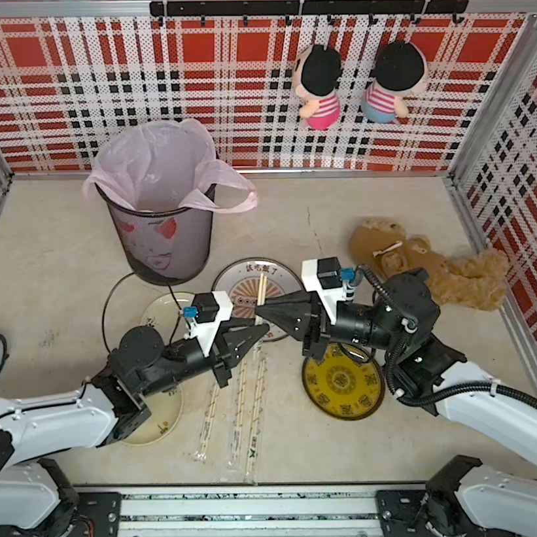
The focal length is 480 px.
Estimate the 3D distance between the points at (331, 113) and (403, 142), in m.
0.32
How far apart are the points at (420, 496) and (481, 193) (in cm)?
74.0
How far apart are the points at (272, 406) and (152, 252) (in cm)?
36.0
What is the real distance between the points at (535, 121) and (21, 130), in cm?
114.9
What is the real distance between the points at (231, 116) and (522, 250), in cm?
71.4
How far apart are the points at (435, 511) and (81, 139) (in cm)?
103.8
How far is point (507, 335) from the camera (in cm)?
96.2
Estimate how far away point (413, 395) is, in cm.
59.8
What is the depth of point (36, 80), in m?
1.06
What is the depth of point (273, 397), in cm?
87.8
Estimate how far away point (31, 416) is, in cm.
50.8
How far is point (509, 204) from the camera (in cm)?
107.5
